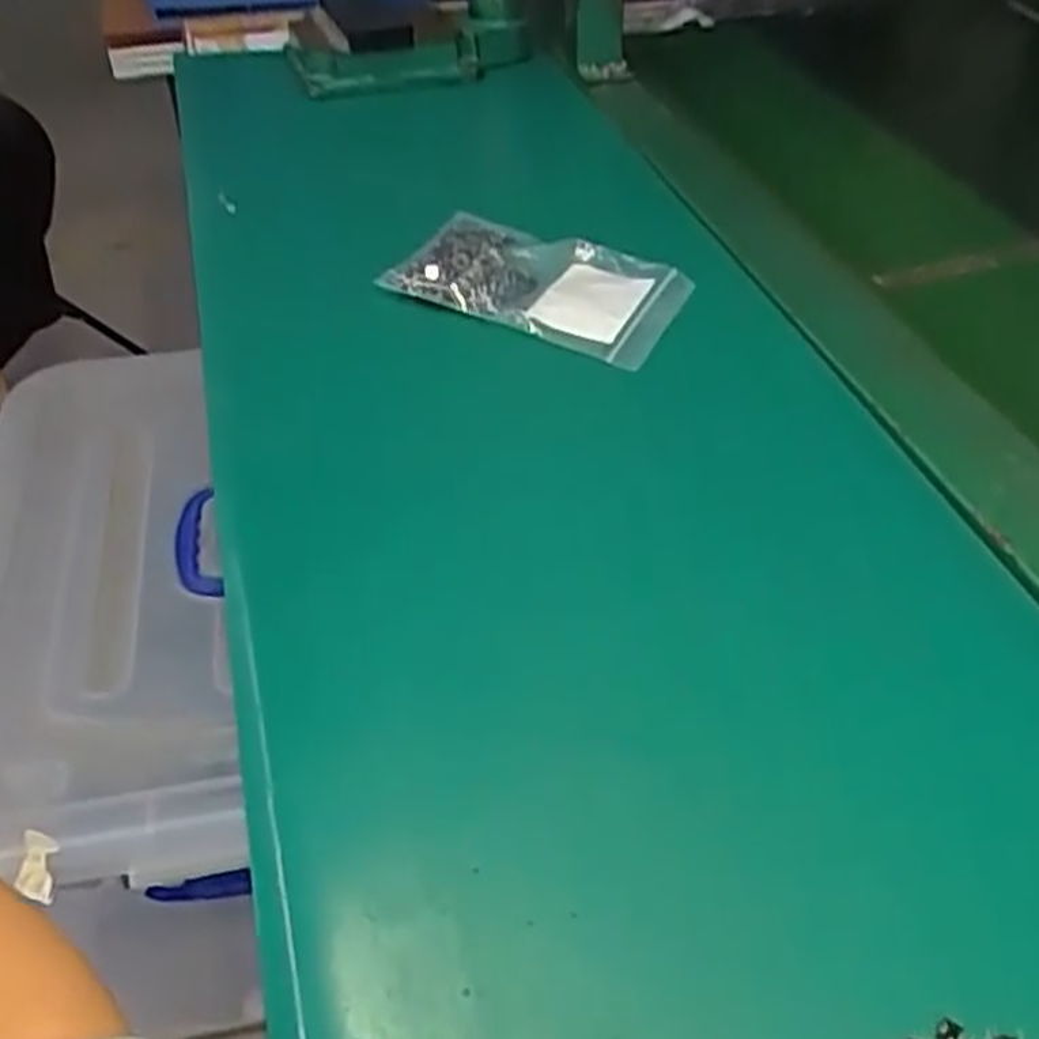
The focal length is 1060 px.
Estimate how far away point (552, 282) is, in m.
0.57
